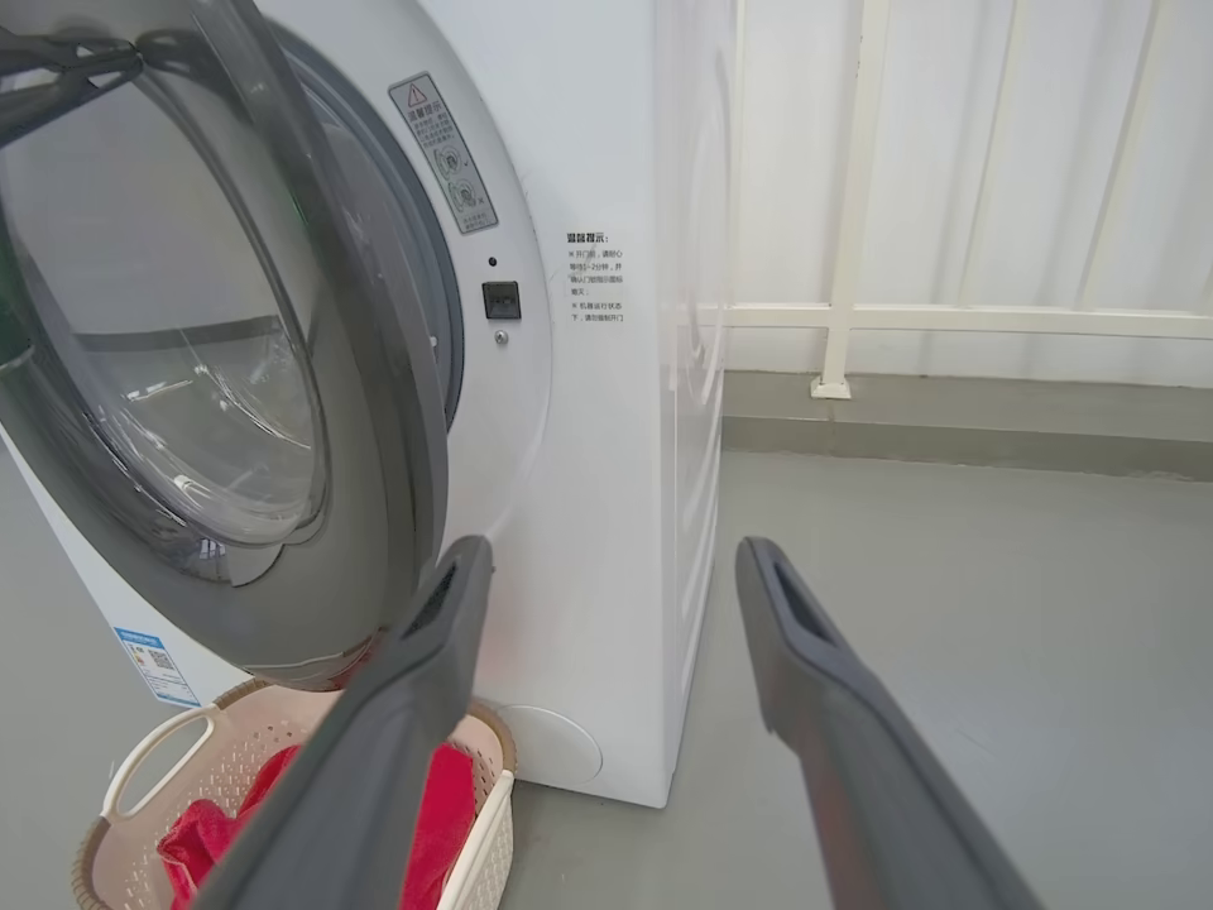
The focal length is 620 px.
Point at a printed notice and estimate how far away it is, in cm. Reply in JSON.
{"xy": [597, 279], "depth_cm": 32.2}
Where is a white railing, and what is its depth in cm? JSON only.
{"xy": [1012, 320], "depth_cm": 101.5}
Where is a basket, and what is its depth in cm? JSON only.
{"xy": [265, 715], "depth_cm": 54.4}
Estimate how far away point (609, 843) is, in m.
0.528
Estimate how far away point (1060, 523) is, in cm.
88.7
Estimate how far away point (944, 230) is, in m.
1.038
